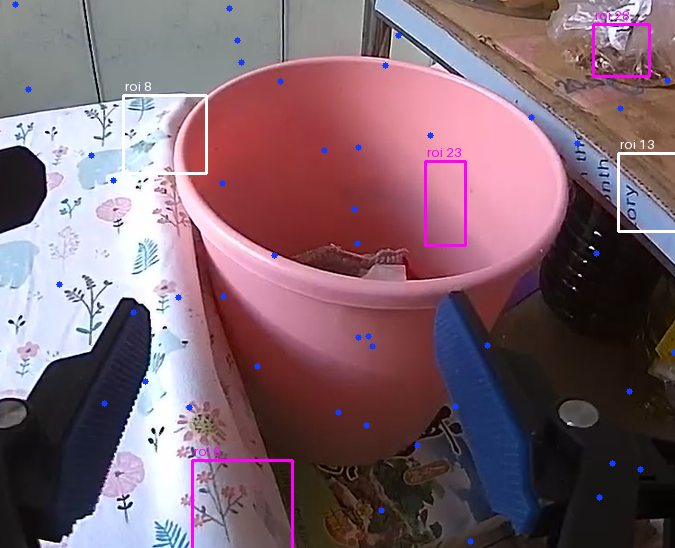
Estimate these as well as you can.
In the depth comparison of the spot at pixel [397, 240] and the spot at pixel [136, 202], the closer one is the spot at pixel [136, 202].
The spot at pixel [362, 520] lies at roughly 38.5 cm from the camera.
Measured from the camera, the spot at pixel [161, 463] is 20.0 cm away.
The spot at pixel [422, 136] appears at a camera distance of 39.8 cm.
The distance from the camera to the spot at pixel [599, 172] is 35.4 cm.
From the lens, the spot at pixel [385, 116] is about 39.6 cm away.
